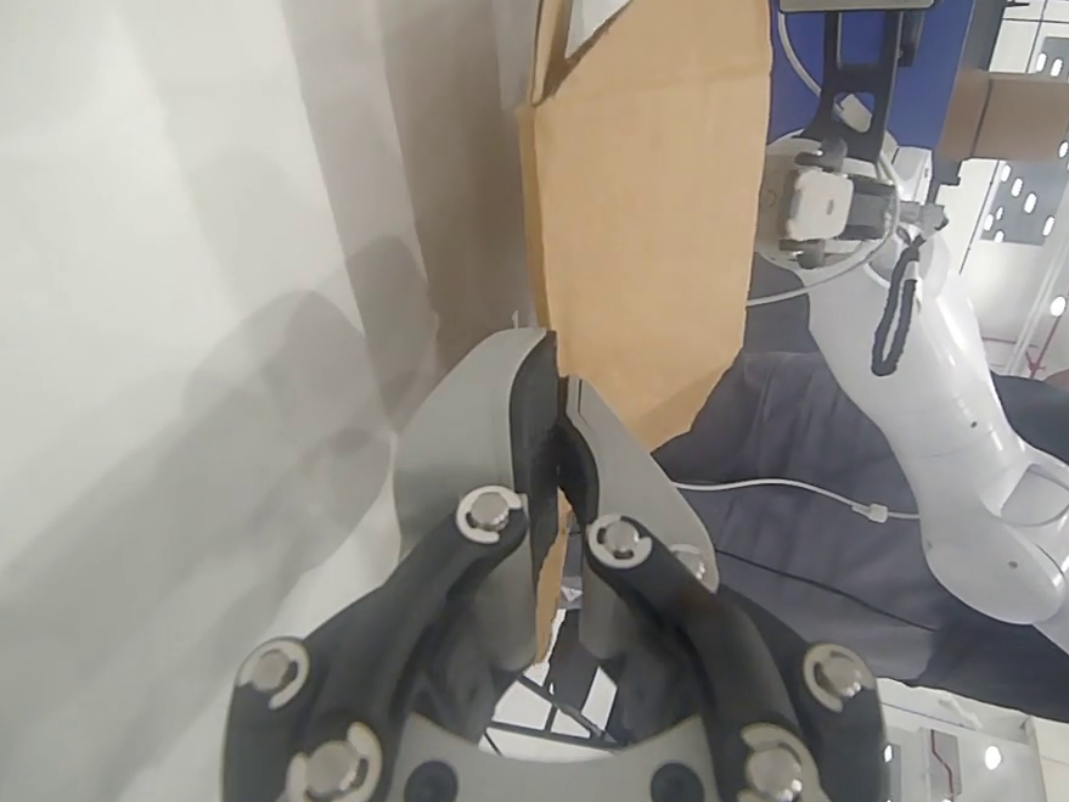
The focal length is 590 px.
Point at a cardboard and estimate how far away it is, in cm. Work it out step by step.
Location: (1002, 113)
Opposite edges: (1004, 159), (1011, 73)
Span in pixels = √((1011 - 1004)² + (159 - 73)²) = 86 px
True span ≈ 8.5 cm
Distance from the camera = focal length × true span / span in pixels = 590 × 8.5 / 86 = 58.3 cm
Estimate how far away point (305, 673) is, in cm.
7.1
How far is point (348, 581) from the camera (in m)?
0.140
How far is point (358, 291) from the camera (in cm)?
12.6
